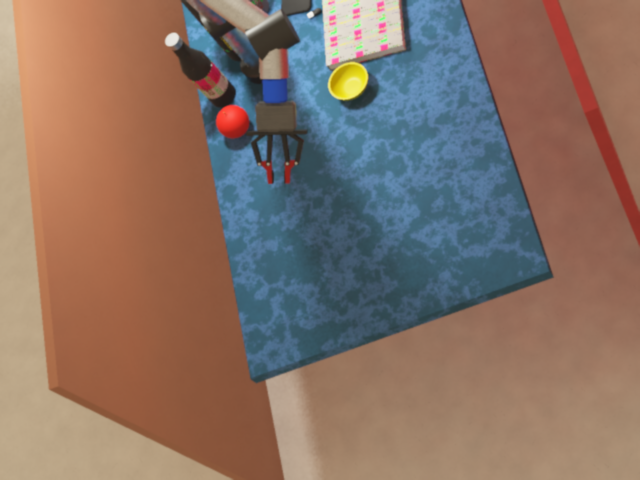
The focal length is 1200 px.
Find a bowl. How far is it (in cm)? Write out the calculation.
Location: (348, 81)
Endpoints: (329, 81), (367, 81)
Size in the image = 367 − 329 = 38 px
True size ≈ 7.9 cm
Depth = focal length × true size ÷ size in the image = 1200 × 7.9 ÷ 38 = 249.5 cm
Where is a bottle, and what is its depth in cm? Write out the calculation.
Location: (202, 72)
Endpoints: (189, 78), (209, 60)
Size in the image = √((209 − 189)² + (78 − 60)²) = 27 px
True size ≈ 5.6 cm
Depth = focal length × true size ÷ size in the image = 1200 × 5.6 ÷ 27 = 248.9 cm
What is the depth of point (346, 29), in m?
2.506
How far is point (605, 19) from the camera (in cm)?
316.2
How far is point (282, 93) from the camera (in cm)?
201.4
